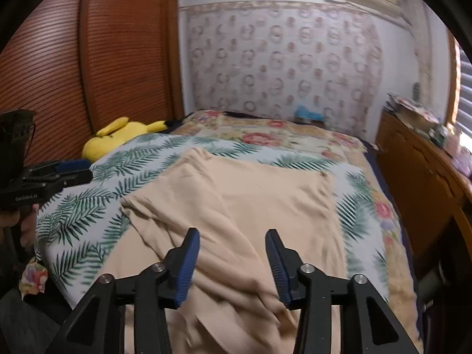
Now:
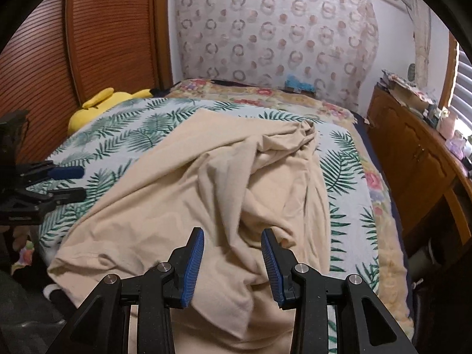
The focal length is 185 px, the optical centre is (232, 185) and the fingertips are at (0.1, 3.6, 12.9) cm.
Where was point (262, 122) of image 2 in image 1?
[284, 171]
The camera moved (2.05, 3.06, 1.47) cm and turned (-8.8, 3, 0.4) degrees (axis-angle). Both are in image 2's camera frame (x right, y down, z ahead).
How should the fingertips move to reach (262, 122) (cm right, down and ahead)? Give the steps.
In image 1: (284, 171)
Lens distortion: too large to triangulate
Depth ≈ 33.1 cm
Right of the camera ≈ 5.7 cm
Down from the camera ≈ -11.8 cm
From the fingertips = (right, down, depth) − fingertips = (5.7, -11.8, 33.1) − (0.1, 3.6, 12.9) = (5.6, -15.4, 20.2) cm
Between the fingers? no
